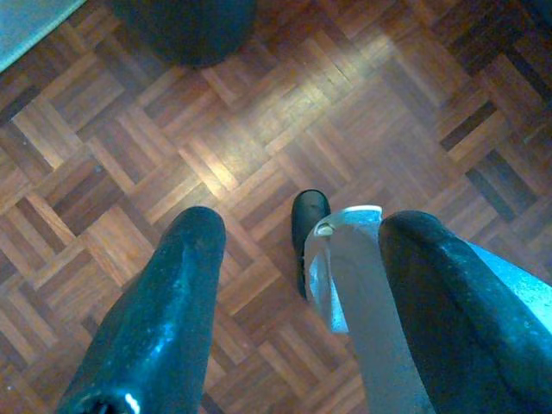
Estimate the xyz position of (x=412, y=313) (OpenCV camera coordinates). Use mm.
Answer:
(33, 25, 83)

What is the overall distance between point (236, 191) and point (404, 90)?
369mm

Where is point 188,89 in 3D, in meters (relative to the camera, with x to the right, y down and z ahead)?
(-0.164, -0.225, 0.656)

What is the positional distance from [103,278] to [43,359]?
0.629 feet

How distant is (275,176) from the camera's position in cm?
65.2

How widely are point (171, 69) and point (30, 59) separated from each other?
0.27m

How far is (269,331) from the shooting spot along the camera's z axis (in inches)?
25.87

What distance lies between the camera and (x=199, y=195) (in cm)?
65.7

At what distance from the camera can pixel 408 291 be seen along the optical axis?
8.5 centimetres

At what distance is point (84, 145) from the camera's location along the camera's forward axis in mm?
663

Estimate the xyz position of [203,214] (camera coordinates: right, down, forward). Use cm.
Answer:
(-1.9, 0.2, 9.2)

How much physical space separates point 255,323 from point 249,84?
450mm

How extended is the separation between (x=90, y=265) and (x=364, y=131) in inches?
22.77

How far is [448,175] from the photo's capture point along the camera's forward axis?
0.65 metres

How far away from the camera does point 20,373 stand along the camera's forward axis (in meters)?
0.66

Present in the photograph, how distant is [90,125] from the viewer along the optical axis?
662 millimetres

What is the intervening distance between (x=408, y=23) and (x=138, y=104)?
536mm

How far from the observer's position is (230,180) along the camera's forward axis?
0.66 meters
